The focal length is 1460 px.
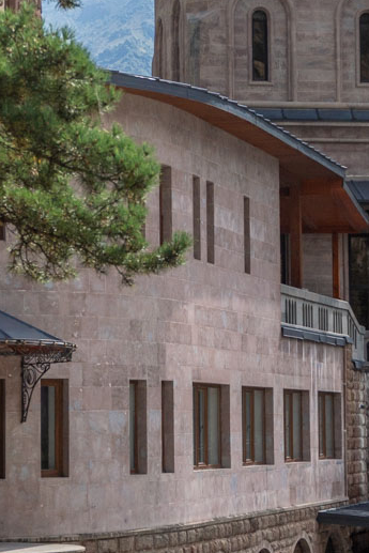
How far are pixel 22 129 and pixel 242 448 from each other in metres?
16.7

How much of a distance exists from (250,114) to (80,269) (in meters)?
5.28

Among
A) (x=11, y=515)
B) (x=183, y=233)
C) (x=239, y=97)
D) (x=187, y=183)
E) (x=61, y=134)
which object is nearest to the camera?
(x=61, y=134)

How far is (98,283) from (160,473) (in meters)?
3.50

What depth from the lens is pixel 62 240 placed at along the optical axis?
12.1 m

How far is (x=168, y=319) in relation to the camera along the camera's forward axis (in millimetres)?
23367

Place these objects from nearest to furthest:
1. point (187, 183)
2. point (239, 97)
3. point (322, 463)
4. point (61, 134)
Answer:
1. point (61, 134)
2. point (187, 183)
3. point (322, 463)
4. point (239, 97)

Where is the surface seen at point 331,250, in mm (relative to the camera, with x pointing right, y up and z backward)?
(4082, 714, -40552)

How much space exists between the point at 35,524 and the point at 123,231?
9220mm

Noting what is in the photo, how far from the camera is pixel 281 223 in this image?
3718cm

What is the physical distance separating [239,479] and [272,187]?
605 centimetres

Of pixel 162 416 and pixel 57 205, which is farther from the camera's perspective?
pixel 162 416

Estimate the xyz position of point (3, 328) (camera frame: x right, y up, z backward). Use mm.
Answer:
(-2361, -682, -19247)

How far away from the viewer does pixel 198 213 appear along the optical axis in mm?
25099

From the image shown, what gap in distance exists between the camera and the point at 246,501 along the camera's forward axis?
89.0ft

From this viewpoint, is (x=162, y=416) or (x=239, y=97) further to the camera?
(x=239, y=97)

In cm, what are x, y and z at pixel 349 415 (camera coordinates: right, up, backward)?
(395, -333, -3501)

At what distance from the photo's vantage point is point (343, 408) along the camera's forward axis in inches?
1366

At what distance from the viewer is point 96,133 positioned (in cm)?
1146

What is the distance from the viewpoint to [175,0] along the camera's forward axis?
151ft

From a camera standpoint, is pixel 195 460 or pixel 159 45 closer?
pixel 195 460

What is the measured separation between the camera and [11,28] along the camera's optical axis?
1129 centimetres

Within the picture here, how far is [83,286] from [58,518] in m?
3.31
